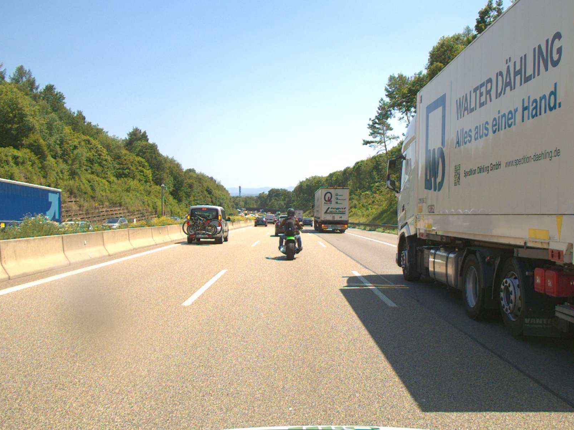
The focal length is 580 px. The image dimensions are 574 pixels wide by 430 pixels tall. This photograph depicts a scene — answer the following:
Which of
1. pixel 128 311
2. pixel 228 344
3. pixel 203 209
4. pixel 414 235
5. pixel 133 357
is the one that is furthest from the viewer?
pixel 203 209

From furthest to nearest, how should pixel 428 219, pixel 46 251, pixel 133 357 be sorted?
pixel 46 251 > pixel 428 219 > pixel 133 357

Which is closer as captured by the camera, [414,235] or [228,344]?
[228,344]

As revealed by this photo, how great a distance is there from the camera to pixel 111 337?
710 centimetres

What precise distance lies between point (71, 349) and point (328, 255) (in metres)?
15.5

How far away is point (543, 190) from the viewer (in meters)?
6.21

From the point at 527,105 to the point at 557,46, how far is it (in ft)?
2.72

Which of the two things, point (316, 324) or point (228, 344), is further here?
point (316, 324)

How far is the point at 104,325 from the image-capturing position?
25.6 ft

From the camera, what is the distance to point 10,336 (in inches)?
283

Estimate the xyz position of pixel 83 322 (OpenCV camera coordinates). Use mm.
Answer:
(-2779, 1403, 8000)

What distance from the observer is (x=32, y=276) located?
13.6 m

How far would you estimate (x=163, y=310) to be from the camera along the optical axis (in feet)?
29.8

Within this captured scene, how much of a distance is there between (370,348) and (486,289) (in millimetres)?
2506

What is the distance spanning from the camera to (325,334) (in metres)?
7.35

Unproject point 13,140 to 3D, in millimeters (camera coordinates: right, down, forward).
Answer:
(-36367, -9449, 78104)

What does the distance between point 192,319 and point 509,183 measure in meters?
4.65

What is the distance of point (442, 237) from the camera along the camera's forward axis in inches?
412

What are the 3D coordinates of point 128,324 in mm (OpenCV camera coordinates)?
(-2132, 1411, 7888)

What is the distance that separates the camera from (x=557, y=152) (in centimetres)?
595

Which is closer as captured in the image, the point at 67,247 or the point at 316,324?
the point at 316,324

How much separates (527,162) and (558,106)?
88cm

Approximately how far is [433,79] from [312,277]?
5280mm
